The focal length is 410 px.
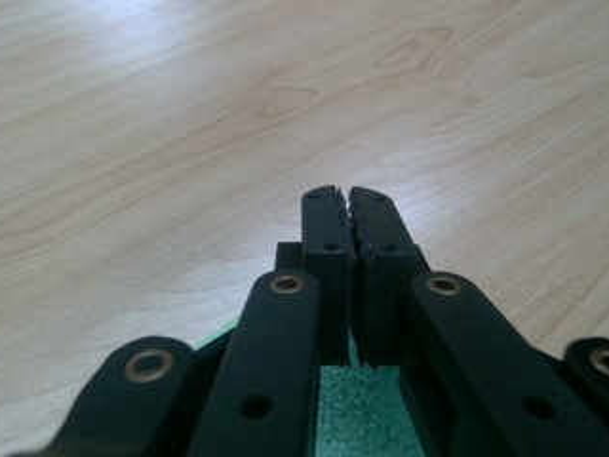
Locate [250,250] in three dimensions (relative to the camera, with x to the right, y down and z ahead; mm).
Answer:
(-22, 9, 168)

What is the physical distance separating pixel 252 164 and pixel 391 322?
11.7cm

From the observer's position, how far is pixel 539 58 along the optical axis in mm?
237

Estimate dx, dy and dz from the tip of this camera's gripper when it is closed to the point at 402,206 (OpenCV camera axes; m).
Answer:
(0.031, -0.012, 0.073)

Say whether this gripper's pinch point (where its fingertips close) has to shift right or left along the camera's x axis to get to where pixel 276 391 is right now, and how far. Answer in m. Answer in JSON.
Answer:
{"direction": "left", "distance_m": 0.017}

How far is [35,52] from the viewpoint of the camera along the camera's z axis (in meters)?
0.20

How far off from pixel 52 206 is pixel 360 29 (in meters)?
0.18

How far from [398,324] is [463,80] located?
18.1 cm

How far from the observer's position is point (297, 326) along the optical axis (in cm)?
6.7

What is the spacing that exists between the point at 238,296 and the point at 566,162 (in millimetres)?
175

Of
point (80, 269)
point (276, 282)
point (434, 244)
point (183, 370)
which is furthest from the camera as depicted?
point (434, 244)

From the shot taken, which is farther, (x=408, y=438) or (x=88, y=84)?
(x=88, y=84)

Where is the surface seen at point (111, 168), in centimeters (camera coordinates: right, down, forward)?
(-8.1, -2.5, 17.6)

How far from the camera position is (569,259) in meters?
0.18

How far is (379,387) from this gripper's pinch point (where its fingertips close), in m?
0.06

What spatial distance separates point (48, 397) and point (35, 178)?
0.285 feet

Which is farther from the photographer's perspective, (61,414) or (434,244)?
(434,244)

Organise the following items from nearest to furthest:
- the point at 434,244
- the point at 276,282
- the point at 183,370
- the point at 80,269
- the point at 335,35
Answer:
the point at 183,370 → the point at 276,282 → the point at 80,269 → the point at 434,244 → the point at 335,35

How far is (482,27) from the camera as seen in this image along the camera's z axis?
242 mm

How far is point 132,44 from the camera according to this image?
0.21 m

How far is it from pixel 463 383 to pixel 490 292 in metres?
0.13

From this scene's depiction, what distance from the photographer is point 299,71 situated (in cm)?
21.1

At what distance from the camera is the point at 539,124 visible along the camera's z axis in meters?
0.21

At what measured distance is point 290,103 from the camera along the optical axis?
0.20 metres

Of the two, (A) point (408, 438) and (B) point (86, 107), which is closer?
(A) point (408, 438)

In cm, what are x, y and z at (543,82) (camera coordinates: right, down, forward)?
(13.5, -8.2, 22.8)

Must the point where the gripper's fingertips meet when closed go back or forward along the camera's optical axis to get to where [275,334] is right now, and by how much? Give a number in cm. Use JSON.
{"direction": "back", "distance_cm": 4.6}
